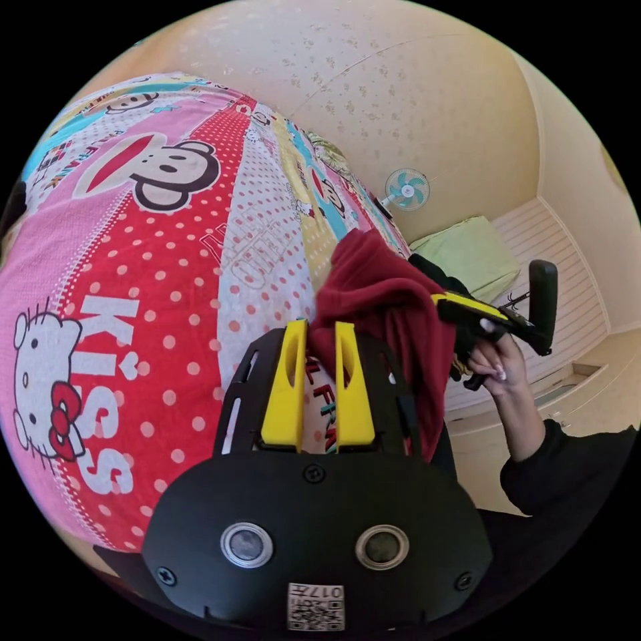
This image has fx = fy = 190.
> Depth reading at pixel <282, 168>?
Its depth is about 34.8cm.
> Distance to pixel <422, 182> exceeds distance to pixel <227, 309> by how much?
About 103.4cm further away.
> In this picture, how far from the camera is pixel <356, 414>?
Its depth is about 6.9cm.
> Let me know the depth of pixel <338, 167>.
Estimated at 91.4cm.
